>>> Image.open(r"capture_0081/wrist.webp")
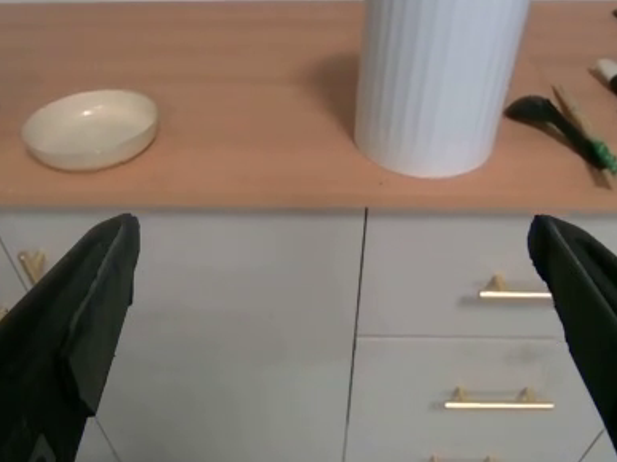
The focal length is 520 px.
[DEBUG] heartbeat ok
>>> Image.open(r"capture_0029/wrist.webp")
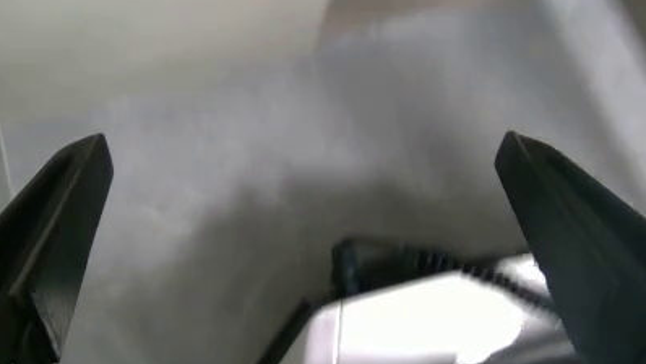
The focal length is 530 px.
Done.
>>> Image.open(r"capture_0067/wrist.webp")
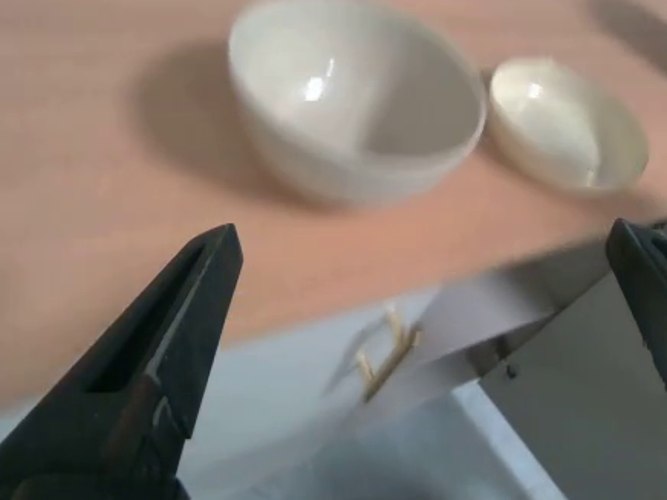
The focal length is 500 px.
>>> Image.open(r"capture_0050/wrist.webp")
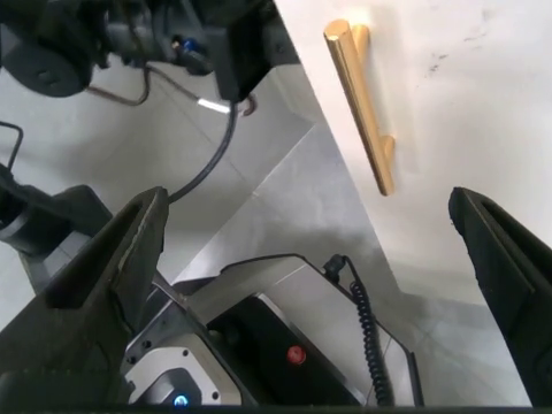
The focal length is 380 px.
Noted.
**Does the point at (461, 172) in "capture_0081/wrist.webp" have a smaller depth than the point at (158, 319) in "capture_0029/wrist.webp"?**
yes

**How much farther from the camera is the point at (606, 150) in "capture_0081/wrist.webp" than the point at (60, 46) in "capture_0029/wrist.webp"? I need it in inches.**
3.1 inches

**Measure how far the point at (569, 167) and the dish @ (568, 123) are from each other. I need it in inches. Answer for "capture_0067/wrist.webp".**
approximately 2.8 inches

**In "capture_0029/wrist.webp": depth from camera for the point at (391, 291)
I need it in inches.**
approximately 19.3 inches

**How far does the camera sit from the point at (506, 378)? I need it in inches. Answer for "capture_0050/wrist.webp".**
approximately 25.3 inches

